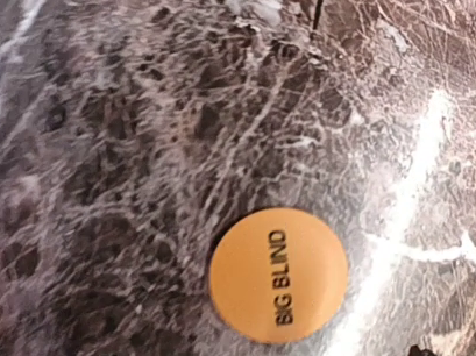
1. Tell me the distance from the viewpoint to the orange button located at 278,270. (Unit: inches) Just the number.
5.3
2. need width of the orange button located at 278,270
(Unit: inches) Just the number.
1.9
